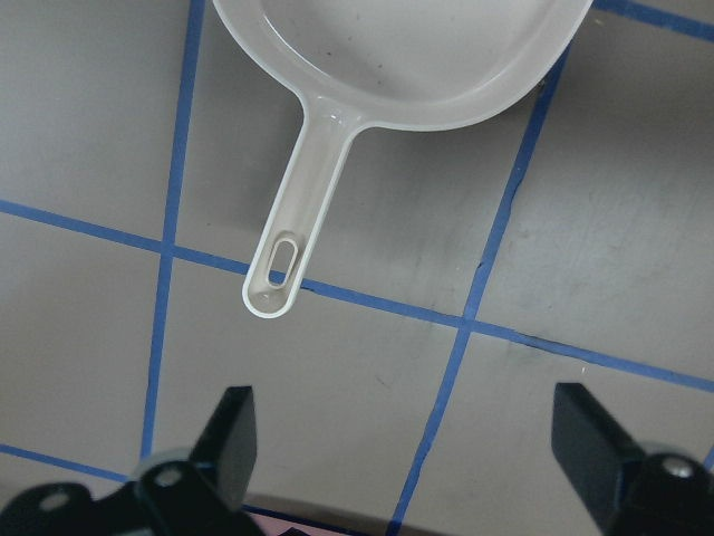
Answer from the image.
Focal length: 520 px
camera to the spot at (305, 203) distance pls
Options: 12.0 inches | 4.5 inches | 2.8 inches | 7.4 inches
12.0 inches
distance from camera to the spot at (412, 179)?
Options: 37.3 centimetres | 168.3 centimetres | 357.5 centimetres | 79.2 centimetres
37.3 centimetres
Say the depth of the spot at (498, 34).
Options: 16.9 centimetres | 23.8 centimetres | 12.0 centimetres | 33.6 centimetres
33.6 centimetres
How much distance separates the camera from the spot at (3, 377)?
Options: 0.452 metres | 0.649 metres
0.452 metres
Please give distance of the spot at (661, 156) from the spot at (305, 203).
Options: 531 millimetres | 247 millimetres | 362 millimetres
247 millimetres
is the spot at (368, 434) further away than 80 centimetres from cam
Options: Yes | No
No
